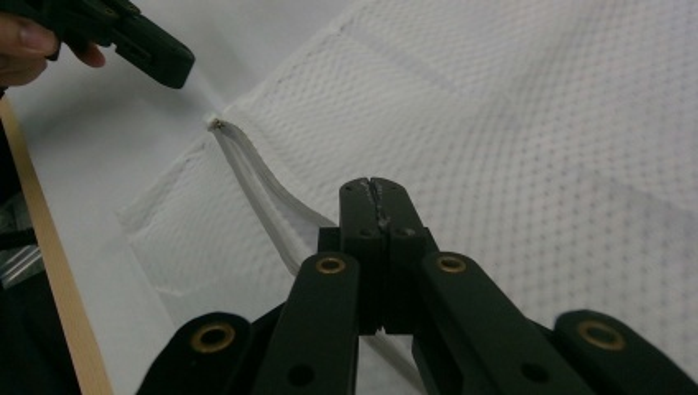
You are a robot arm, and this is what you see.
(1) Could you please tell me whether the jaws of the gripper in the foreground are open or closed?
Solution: The gripper's jaws are closed together.
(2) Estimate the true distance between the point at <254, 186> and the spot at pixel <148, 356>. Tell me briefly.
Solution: Approximately 10 cm.
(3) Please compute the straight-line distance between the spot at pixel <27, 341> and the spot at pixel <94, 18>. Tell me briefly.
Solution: That's roughly 22 cm.
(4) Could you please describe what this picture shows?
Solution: A black gripper is held over a white, dotted-texture fabric item with a pale strip along it, lying on a white surface, while a hand holds another black device at the upper left.
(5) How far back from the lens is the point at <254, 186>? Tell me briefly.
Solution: The camera is 21 cm from the point at <254, 186>.
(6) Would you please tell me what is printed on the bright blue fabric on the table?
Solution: The fabric is actually white, not blue.
